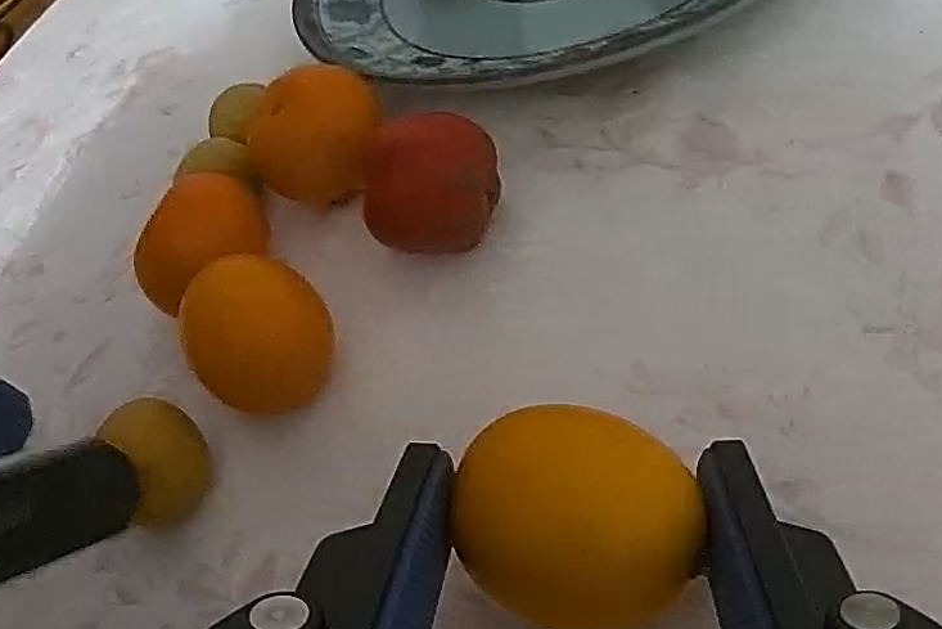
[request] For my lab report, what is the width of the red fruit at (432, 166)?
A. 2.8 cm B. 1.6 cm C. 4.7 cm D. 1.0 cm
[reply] A
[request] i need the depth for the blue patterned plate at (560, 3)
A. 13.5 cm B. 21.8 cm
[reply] B
